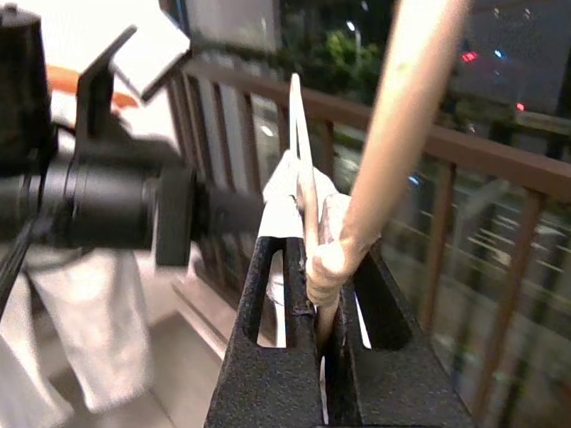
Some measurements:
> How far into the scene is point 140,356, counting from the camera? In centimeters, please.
117.7
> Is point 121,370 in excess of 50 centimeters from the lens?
yes
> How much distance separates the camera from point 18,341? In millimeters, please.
953
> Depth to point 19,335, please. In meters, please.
0.953
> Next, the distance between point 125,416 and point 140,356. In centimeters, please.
50.9
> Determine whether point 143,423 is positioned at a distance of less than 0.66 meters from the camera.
no
